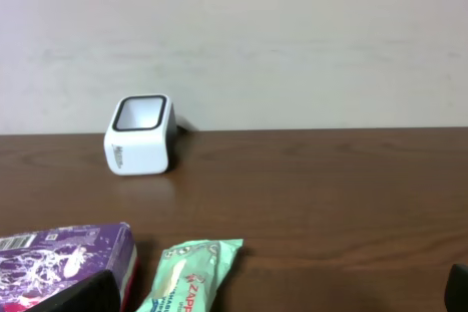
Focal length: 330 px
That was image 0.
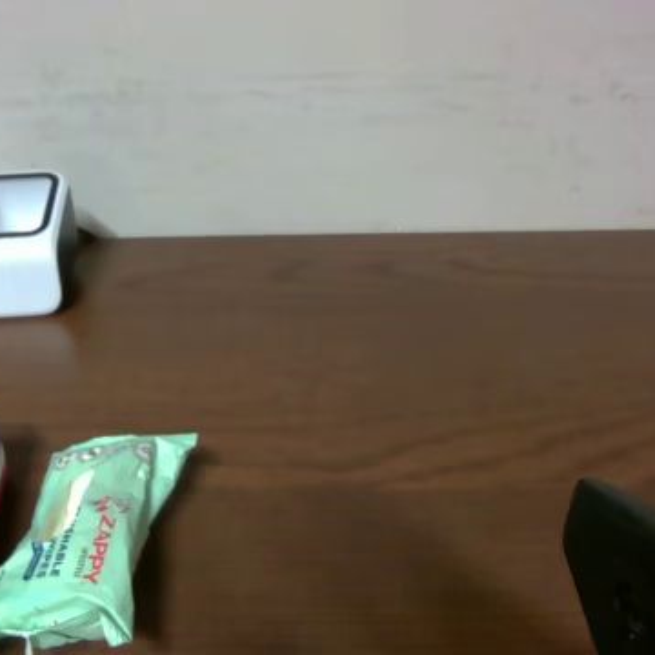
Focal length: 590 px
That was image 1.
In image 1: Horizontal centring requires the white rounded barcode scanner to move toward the right.
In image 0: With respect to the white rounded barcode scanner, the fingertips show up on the right side of the frame.
